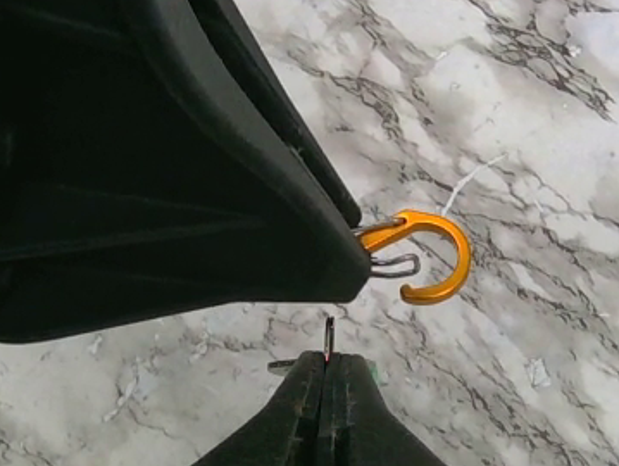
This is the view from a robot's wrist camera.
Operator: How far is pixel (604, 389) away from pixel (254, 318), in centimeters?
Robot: 13.7cm
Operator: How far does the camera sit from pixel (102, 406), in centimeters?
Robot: 26.4cm
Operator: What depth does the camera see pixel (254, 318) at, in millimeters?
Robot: 270mm
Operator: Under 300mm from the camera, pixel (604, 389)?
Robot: Yes
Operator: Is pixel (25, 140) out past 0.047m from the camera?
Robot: Yes
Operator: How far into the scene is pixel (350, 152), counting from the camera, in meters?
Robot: 0.294m
